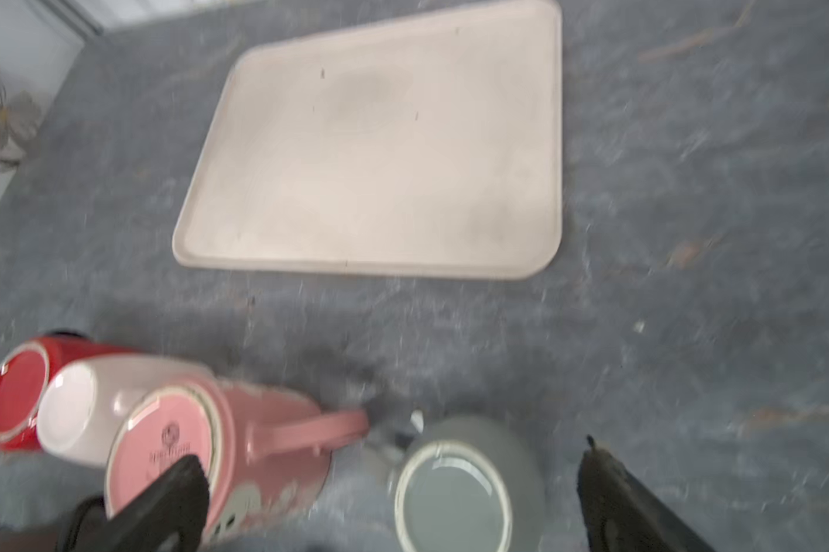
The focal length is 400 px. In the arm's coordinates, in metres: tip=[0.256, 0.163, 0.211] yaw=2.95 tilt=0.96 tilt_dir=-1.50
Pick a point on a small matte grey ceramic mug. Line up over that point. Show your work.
Small matte grey ceramic mug: pixel (464, 510)
Spot straight below the gripper: (462, 466)
Gap right in the picture: about -0.001 m
Gap up in the picture: about -0.016 m
Picture right, in the arm's axes = (cos(yaw), sin(yaw)) = (cos(2.95), sin(2.95)) = (-0.982, 0.190)
Picture up, in the arm's axes = (-sin(yaw), cos(yaw)) = (-0.190, -0.982)
Move = gap right * picture right + gap up * picture up = -0.001 * (-0.982, 0.190) + (-0.016) * (-0.190, -0.982) = (0.004, 0.016) m
Target = tip + move = (0.256, 0.163) + (0.004, 0.016) = (0.260, 0.179) m
Length of the move = sqrt(0.004^2 + 0.016^2) = 0.016 m
Lined up to begin with (within 0.02 m)? 0.016 < 0.02, so yes
